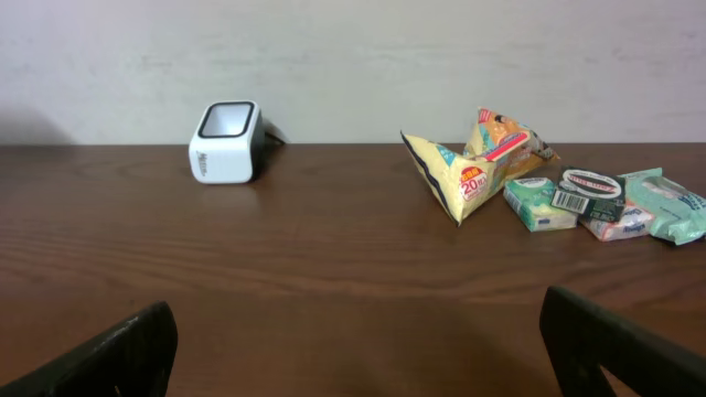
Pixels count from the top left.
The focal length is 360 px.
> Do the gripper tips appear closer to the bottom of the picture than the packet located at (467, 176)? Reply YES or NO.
YES
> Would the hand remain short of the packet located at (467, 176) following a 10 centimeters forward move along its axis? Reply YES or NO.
YES
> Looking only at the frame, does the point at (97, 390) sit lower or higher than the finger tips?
lower
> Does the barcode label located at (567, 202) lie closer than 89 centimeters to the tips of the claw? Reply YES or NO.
YES
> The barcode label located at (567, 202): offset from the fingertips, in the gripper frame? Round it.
right 23 centimeters / down 9 centimeters / forward 27 centimeters
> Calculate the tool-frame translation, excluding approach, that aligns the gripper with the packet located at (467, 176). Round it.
right 13 centimeters / down 8 centimeters
